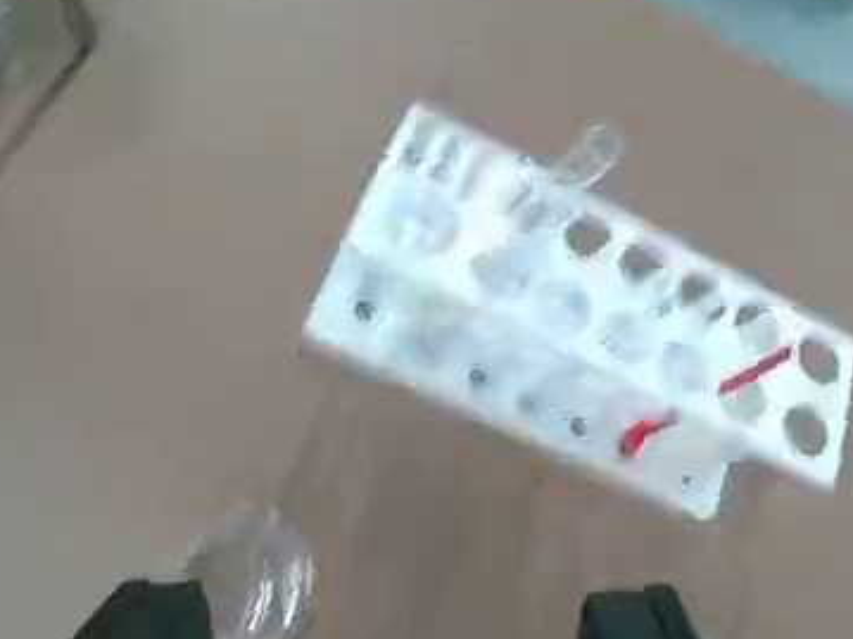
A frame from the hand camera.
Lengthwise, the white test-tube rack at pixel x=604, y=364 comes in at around 223 millimeters.
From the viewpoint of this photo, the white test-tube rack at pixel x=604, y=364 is 358 millimeters away.
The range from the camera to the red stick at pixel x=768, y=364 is 336 millimeters.
